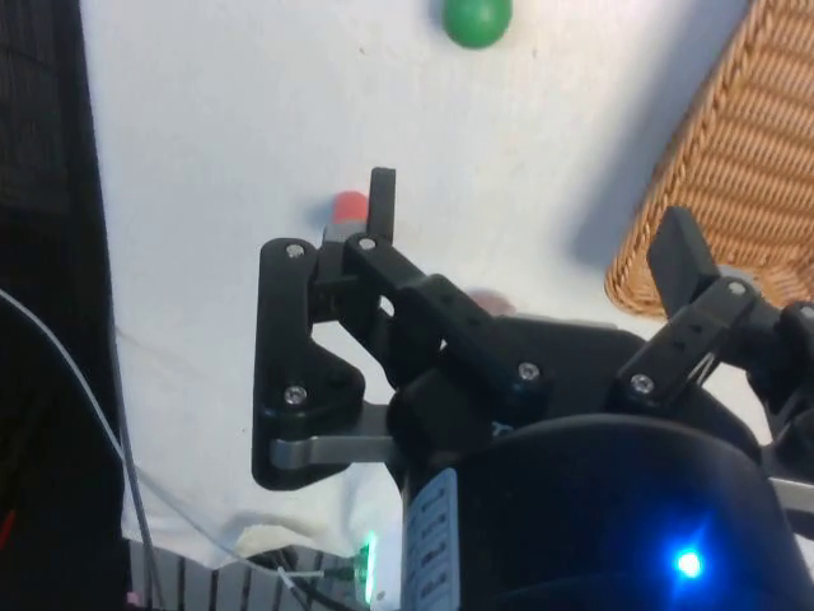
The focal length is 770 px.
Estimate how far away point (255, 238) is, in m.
0.620
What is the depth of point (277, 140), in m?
0.562
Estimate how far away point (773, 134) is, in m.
0.528
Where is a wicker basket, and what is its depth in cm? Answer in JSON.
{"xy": [735, 166], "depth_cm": 54.4}
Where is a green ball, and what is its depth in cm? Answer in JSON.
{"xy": [476, 24], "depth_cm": 46.1}
